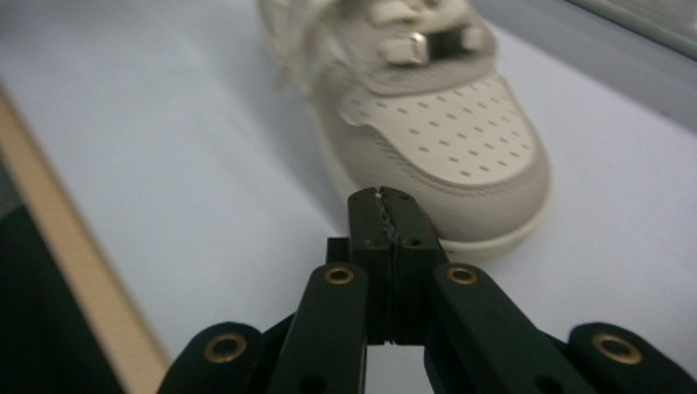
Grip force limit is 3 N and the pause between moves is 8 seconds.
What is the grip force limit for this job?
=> 3 N
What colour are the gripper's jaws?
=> The gripper's jaws are black.
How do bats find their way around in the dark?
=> Most bats use echolocation, making high-pitched calls and listening for the echoes.
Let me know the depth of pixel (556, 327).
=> Around 11.9 centimeters
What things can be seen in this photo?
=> A beige shoe on a white surface, a dark gripper with brass-coloured rings, and a tan edge strip on the left.
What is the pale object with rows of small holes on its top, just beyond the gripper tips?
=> A shoe
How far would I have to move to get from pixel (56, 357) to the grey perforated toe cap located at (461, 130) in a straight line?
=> Around 14.3 centimeters
